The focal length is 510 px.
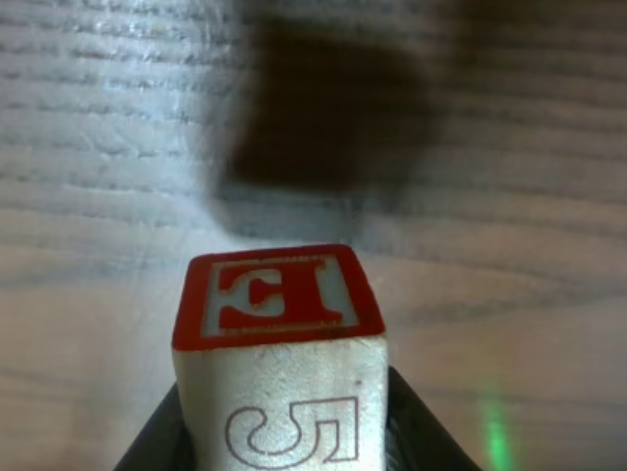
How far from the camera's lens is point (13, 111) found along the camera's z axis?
82mm

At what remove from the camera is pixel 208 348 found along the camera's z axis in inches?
2.72

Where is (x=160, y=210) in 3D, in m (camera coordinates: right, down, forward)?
(-0.031, -0.005, 0.101)

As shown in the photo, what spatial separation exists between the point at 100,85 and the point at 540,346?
13.0 cm

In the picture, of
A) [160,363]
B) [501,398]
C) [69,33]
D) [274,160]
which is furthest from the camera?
[501,398]

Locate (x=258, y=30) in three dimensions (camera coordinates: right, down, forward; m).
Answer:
(-0.008, -0.030, 0.073)

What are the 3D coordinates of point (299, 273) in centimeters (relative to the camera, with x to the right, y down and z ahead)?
(-0.3, 0.6, 8.4)

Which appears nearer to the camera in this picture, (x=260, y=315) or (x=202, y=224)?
(x=260, y=315)

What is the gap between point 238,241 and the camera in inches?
4.27

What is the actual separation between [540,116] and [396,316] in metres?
0.063

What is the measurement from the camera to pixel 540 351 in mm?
147

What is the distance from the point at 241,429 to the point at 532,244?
0.241 ft

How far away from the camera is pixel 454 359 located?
150mm

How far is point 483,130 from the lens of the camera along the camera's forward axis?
8.9cm

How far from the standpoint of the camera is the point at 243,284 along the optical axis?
0.082 m

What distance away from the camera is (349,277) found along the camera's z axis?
83 millimetres

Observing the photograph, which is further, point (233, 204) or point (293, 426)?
point (233, 204)

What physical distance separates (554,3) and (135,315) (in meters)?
0.112

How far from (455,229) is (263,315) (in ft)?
0.167

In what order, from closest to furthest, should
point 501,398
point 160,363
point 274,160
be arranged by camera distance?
1. point 274,160
2. point 160,363
3. point 501,398

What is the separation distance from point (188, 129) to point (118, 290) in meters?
0.054

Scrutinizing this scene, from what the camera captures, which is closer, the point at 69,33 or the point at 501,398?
the point at 69,33

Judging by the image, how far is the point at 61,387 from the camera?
0.162m
